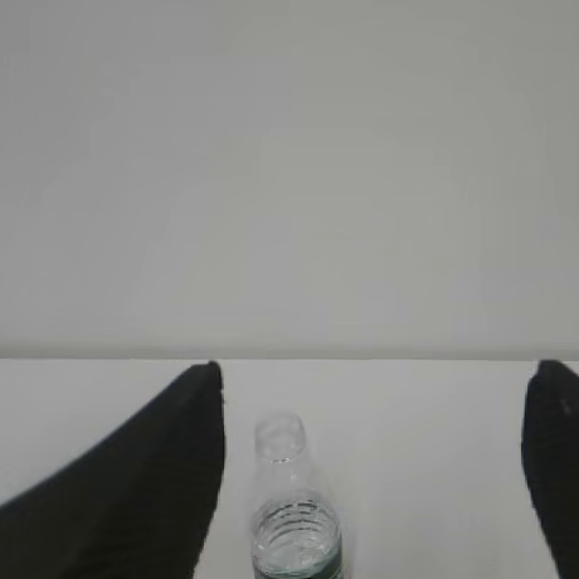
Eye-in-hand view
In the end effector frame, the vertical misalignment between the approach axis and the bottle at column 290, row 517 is 0.234 metres down.
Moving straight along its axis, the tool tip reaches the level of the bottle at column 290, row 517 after 0.184 metres.
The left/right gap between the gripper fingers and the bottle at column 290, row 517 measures 0.045 metres left.
